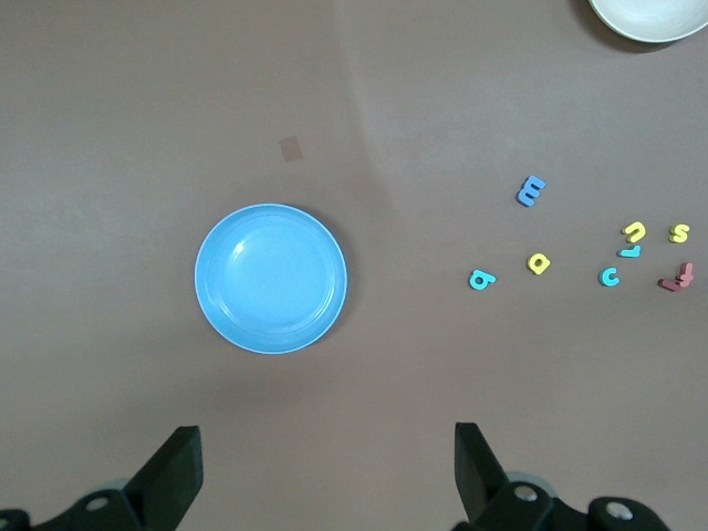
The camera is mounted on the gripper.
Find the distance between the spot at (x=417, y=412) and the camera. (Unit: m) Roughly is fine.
0.61 metres
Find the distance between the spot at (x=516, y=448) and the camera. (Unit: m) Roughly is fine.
0.62 metres
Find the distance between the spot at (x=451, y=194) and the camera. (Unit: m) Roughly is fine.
0.57 metres
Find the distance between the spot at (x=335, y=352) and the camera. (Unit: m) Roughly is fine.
0.59 metres
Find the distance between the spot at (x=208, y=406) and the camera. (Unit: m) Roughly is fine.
0.60 metres
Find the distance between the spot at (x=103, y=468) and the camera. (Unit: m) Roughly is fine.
0.61 metres
